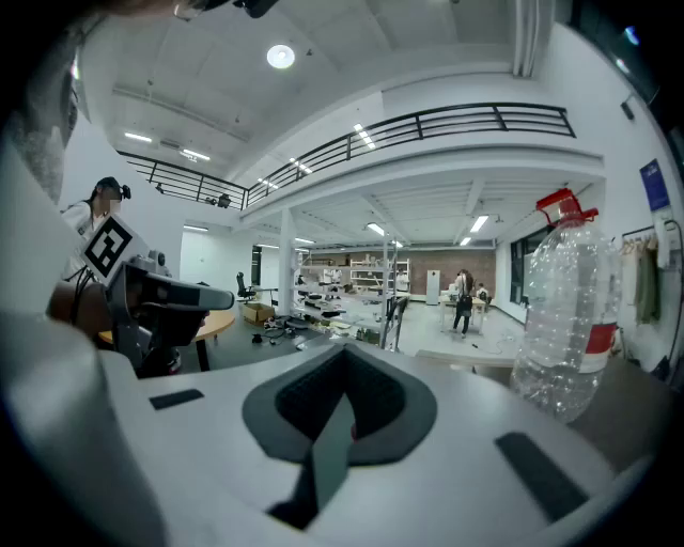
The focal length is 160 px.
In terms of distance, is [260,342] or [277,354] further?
[260,342]

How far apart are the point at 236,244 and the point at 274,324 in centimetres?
450.2

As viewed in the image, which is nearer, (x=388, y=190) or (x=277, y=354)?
(x=277, y=354)

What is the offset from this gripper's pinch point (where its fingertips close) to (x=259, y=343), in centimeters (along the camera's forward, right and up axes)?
(198.6, -124.7, -106.5)

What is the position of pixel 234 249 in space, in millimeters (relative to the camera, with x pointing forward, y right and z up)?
(5489, -4213, 707)

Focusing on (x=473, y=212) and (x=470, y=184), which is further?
(x=473, y=212)

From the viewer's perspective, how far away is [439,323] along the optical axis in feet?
13.142

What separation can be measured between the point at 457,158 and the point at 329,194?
1.956 metres

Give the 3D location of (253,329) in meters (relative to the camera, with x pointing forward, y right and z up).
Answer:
(2.573, -1.623, -1.111)

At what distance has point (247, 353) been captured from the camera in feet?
5.864

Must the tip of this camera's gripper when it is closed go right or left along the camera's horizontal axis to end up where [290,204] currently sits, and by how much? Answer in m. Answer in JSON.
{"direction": "left", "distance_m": 1.113}

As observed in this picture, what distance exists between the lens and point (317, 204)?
9.769 ft

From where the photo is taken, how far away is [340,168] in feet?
7.684

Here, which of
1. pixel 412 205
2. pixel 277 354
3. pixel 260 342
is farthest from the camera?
pixel 412 205

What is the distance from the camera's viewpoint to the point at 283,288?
10.222 ft

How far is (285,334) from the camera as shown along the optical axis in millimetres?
2482

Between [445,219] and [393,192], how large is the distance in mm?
2033

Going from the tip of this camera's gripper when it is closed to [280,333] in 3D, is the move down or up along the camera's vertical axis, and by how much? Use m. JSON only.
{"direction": "down", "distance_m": 1.056}

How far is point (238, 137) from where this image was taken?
4364 mm

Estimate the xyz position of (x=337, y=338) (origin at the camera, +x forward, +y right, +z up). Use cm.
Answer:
(208.9, -9.6, -95.9)

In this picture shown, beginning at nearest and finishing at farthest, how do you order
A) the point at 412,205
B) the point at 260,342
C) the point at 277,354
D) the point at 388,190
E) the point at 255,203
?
the point at 277,354, the point at 260,342, the point at 388,190, the point at 412,205, the point at 255,203

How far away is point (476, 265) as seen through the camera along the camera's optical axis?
5.232 metres

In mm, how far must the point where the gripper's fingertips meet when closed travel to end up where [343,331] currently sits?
3085

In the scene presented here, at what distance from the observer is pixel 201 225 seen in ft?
14.561

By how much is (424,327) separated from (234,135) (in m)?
8.846

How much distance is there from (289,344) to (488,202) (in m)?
4.574

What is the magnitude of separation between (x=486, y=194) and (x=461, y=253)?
3.819 meters
